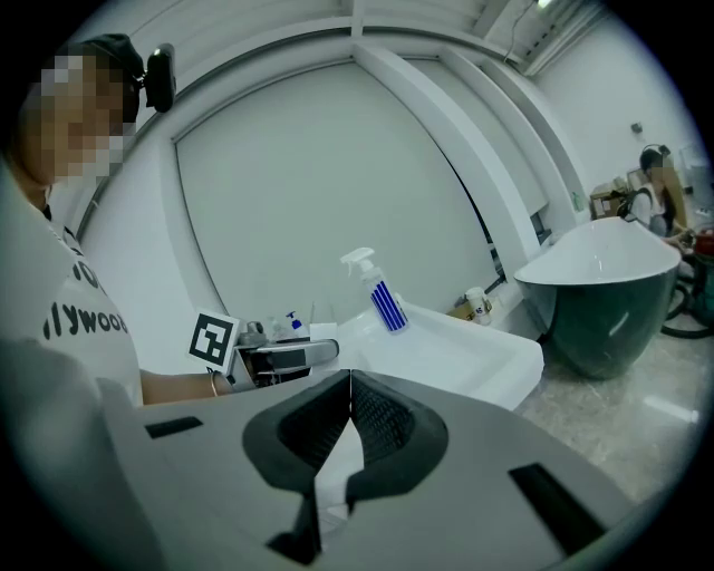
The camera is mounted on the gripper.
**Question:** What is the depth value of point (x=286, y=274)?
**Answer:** 76 cm

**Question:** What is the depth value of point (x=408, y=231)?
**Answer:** 81 cm

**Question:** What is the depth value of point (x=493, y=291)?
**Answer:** 90 cm

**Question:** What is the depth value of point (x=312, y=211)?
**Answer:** 75 cm

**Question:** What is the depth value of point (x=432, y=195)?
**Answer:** 82 cm

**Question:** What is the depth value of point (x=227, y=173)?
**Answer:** 69 cm

